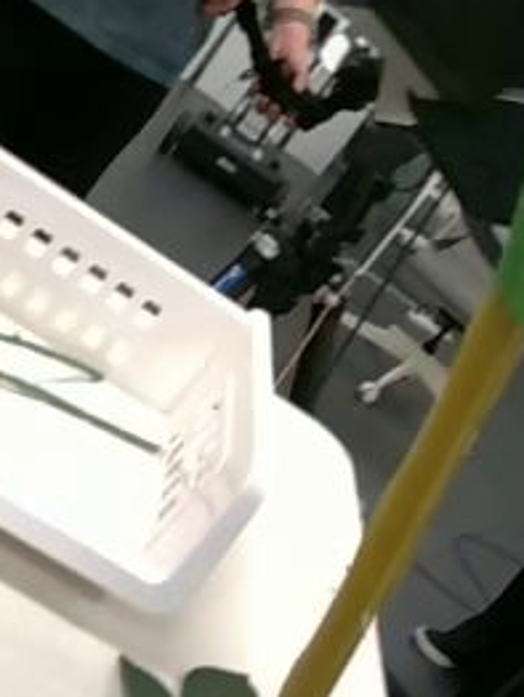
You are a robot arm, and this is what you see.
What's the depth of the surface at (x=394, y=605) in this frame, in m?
2.559 metres

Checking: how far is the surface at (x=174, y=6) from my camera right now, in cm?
143.4 centimetres

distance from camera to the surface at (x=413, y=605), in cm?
261.5 centimetres

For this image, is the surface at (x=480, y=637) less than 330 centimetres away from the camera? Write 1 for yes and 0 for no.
1

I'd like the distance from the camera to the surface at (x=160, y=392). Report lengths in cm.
82.7 centimetres

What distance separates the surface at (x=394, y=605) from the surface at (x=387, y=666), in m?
0.249 metres

